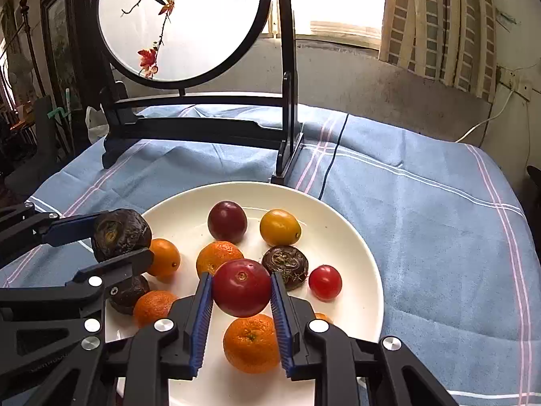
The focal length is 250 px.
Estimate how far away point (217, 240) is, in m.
0.25
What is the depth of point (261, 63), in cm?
89.5
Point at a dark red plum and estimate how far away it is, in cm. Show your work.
Location: (227, 221)
Opposite edges: (207, 217), (247, 225)
Span in pixels = √((247 - 207)² + (225 - 217)²) = 41 px
Physical span ≈ 4.0 cm
Depth = focal length · physical span / span in pixels = 250 · 4.0 / 41 = 24.4 cm
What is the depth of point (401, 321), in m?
0.18
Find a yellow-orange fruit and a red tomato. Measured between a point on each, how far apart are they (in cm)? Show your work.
Yellow-orange fruit: pixel (279, 226), depth ≈ 23.1 cm
Red tomato: pixel (242, 287), depth ≈ 10.8 cm
Gap in the image plane ≈ 4.2 cm
Depth gap = 23.1 - 10.8 = 12.3 cm
Straight-line distance = √(gap in the image plane² + depth gap²) = √(4.2² + 12.3²) = 13.0 cm
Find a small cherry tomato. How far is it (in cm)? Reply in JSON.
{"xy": [325, 282], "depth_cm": 19.2}
